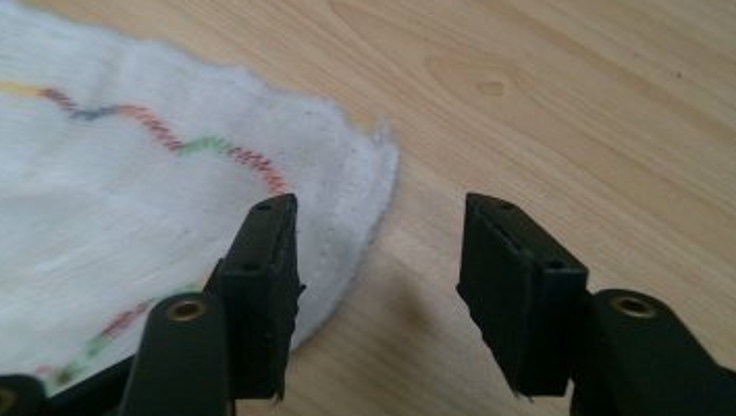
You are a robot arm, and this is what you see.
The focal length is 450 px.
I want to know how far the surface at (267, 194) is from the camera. 0.126 metres
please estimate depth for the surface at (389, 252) 0.127 metres
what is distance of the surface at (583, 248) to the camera 0.139 metres
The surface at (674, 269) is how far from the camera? 0.143 metres
